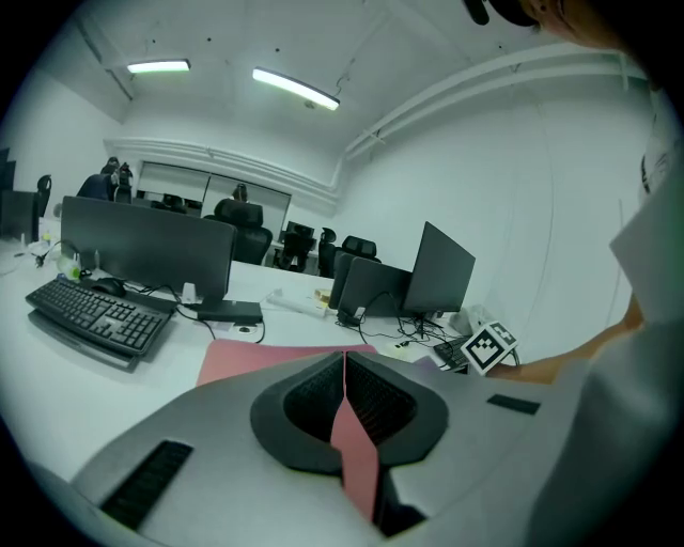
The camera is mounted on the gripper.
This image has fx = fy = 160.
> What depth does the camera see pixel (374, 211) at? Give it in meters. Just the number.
2.306
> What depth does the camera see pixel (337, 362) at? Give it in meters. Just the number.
0.095
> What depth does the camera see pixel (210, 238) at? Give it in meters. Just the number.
0.377
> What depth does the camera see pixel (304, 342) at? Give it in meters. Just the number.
0.420
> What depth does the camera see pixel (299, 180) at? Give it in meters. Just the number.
2.748
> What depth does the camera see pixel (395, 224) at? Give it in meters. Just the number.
1.902
